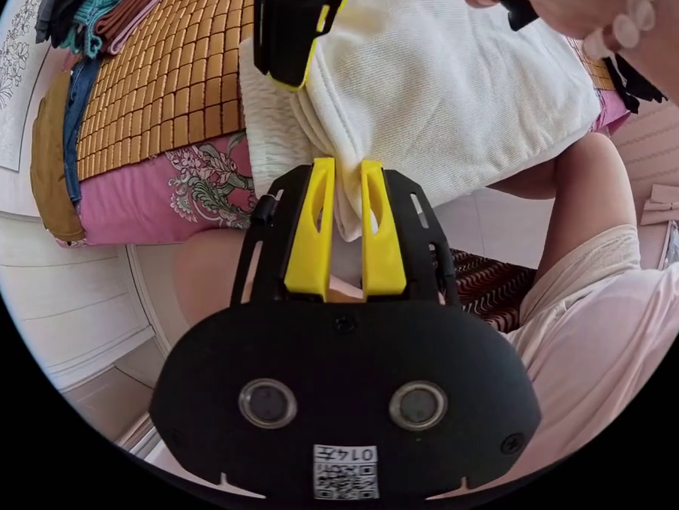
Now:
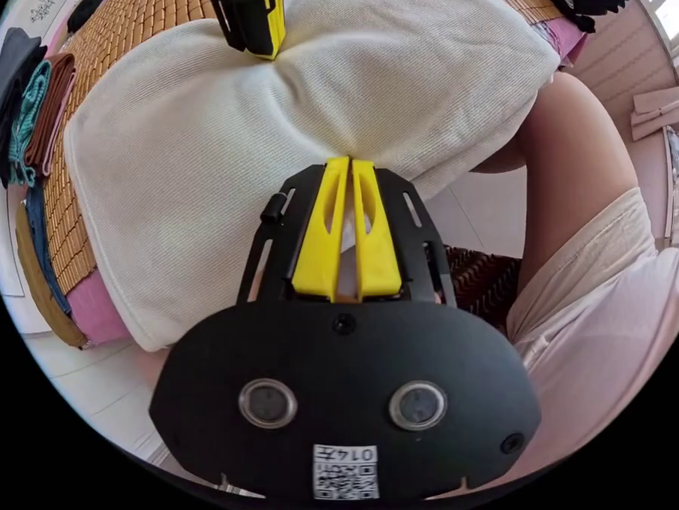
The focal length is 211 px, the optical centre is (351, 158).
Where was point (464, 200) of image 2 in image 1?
[484, 221]
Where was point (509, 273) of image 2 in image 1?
[524, 277]
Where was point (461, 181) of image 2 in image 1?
[486, 203]
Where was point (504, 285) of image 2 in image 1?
[519, 285]
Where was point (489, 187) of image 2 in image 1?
[507, 218]
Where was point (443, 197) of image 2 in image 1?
[468, 212]
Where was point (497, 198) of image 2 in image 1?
[510, 230]
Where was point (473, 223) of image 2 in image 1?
[485, 244]
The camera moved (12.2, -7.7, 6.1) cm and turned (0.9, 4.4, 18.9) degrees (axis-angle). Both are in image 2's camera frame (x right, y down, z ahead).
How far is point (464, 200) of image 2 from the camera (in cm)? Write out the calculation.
Same point in image 1: (484, 221)
Lens distortion: too large to triangulate
Depth by eye ≈ 77.6 cm
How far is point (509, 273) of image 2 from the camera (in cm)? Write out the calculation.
Same point in image 1: (524, 277)
Lens distortion: too large to triangulate
Depth by eye ≈ 28.3 cm
